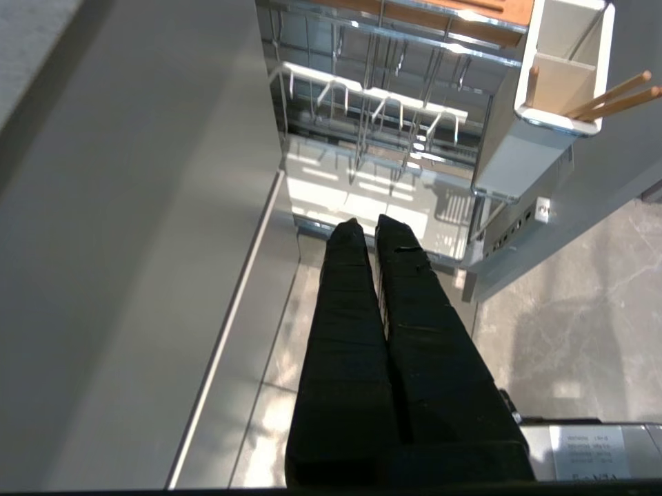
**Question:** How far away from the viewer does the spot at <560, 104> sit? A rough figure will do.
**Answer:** Around 43 cm.

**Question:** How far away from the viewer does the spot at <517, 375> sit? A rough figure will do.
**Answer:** Around 87 cm.

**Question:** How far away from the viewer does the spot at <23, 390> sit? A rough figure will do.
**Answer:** Around 17 cm.

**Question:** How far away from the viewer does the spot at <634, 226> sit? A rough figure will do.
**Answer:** Around 97 cm.

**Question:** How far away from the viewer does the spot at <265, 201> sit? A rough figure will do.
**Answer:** Around 48 cm.

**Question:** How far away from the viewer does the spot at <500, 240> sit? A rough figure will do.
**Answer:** Around 67 cm.

